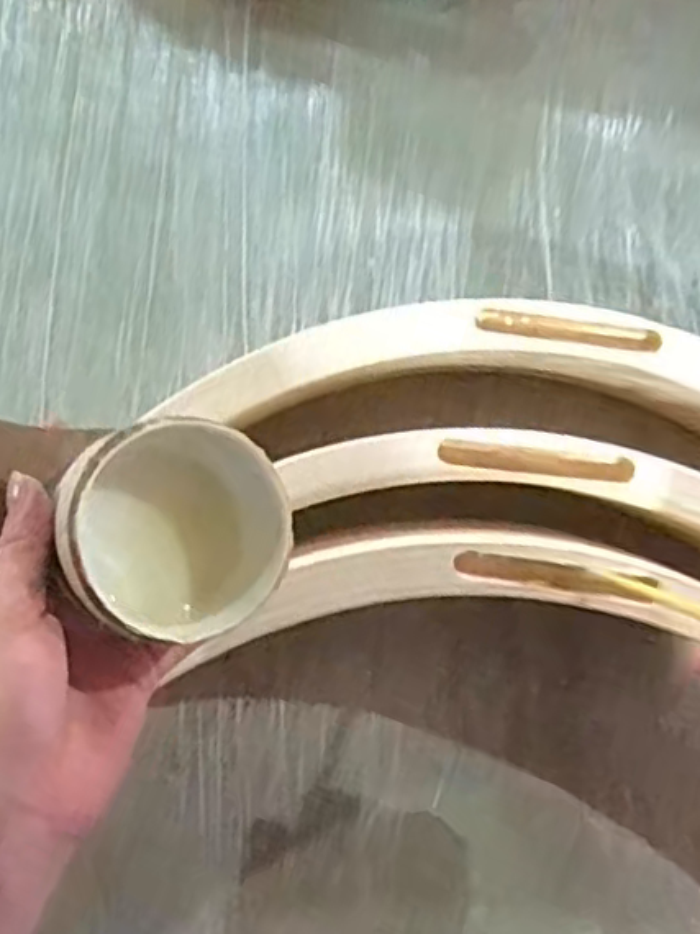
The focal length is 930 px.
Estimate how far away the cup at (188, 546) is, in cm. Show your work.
Edge pixels: (53, 531), (293, 531)
Actual size ~ 9.0 cm
Apparent size = 293 - 53 = 240 px
Depth = focal length * actual size / apparent size = 930 * 9.0 / 240 = 34.9 cm
